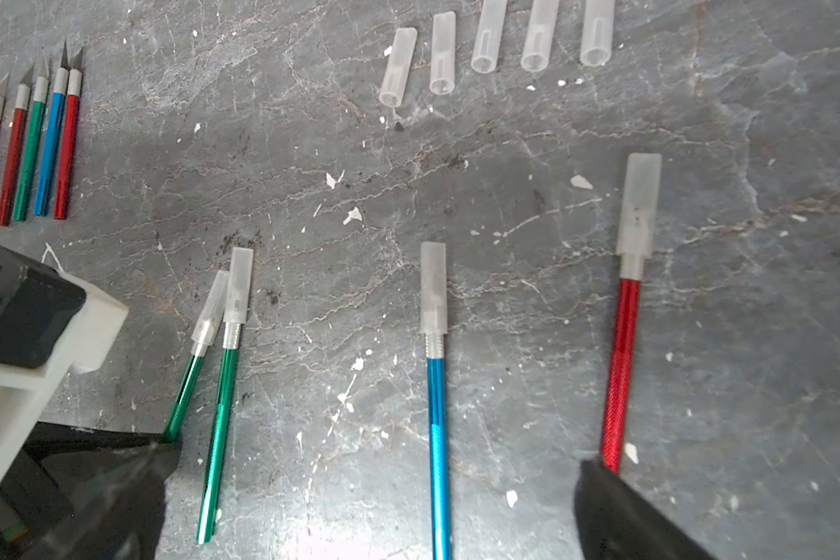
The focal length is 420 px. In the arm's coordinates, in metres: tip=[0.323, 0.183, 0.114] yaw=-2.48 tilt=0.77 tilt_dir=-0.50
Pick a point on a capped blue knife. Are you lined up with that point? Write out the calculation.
Capped blue knife: pixel (436, 415)
Spot straight below the gripper: (458, 414)
Offset right in the image ≈ -0.008 m
Offset up in the image ≈ -0.001 m
Image right, in the arm's axes = (cos(yaw), sin(yaw)) = (cos(-2.48), sin(-2.48)) = (-0.789, -0.614)
Image up, in the arm's axes = (-sin(yaw), cos(yaw)) = (0.614, -0.789)
Move = offset right · image right + offset up · image up = -0.008 · (-0.789, -0.614) + (-0.001) · (0.614, -0.789) = (0.006, 0.006) m
Target = tip + move = (0.323, 0.183) + (0.006, 0.006) = (0.329, 0.189) m
Length of the move = √(0.006² + 0.006²) = 0.008 m
Lined up (within 0.02 m)? 0.008 < 0.02, so yes
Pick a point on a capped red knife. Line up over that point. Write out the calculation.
Capped red knife: pixel (621, 359)
Spot straight below the gripper: (458, 414)
Offset right in the image ≈ 0.066 m
Offset up in the image ≈ 0.023 m
Image right, in the arm's axes = (cos(yaw), sin(yaw)) = (cos(-2.48), sin(-2.48)) = (-0.789, -0.614)
Image up, in the arm's axes = (-sin(yaw), cos(yaw)) = (0.614, -0.789)
Move = offset right · image right + offset up · image up = 0.066 · (-0.789, -0.614) + 0.023 · (0.614, -0.789) = (-0.038, -0.059) m
Target = tip + move = (0.323, 0.183) + (-0.038, -0.059) = (0.285, 0.124) m
Length of the move = √((-0.038)² + (-0.059)²) = 0.070 m
Already lined up (within 0.02 m)? 0.070 ≥ 0.02, so no
